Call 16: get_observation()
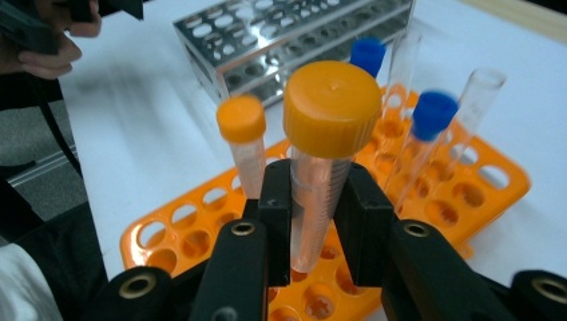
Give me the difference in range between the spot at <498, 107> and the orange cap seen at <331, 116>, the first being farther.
224mm

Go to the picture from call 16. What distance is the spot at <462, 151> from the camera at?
178mm

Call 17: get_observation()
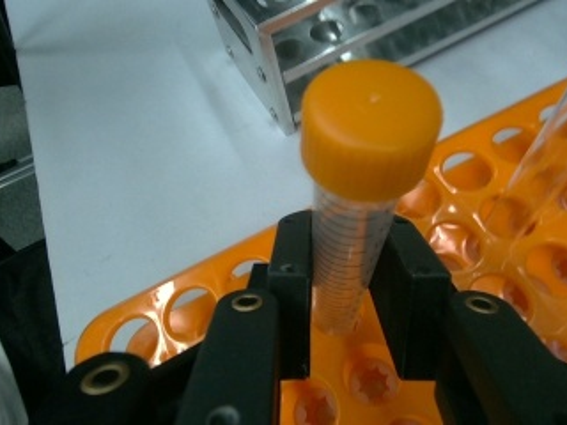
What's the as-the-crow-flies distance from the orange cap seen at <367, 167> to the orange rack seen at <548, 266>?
106mm

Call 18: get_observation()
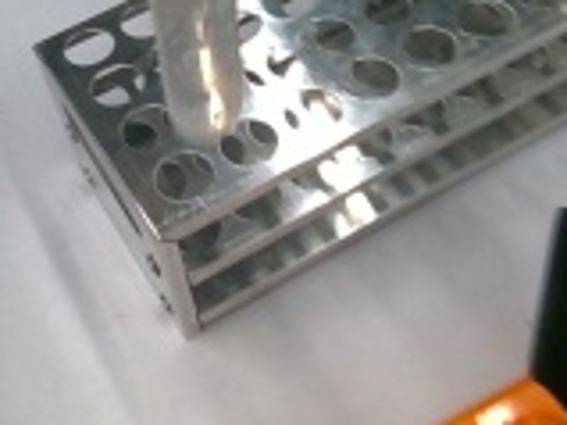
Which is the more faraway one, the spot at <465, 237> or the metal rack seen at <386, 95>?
the spot at <465, 237>

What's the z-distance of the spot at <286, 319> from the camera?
294mm

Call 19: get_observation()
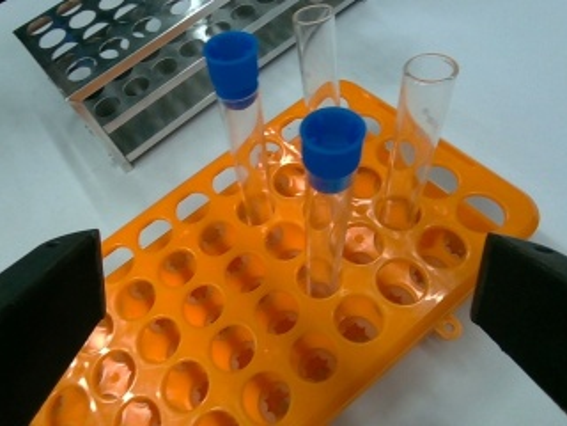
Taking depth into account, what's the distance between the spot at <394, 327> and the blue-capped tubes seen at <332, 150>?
84mm

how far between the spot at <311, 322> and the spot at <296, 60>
217mm

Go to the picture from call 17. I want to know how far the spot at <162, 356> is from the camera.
122mm

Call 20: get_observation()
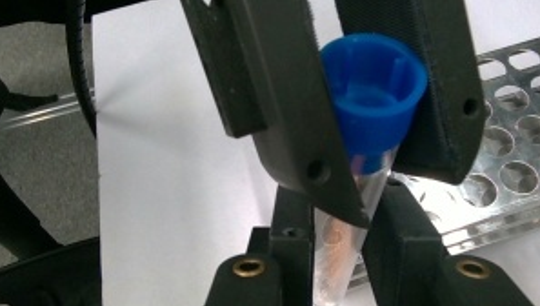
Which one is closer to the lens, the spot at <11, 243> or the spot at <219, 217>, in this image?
the spot at <219, 217>

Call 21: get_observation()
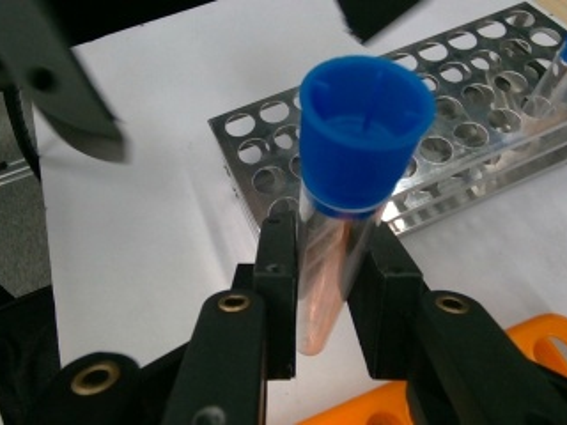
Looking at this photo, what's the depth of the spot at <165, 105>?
362mm

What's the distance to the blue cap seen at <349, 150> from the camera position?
37mm

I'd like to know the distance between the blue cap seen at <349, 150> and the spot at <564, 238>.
292mm

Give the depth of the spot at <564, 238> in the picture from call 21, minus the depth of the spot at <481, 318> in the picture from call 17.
198mm

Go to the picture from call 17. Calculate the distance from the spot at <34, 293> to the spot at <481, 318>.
370mm

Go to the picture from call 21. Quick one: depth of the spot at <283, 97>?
248mm

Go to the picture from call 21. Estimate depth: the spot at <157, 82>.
379mm

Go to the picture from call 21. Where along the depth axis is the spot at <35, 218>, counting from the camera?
1145mm

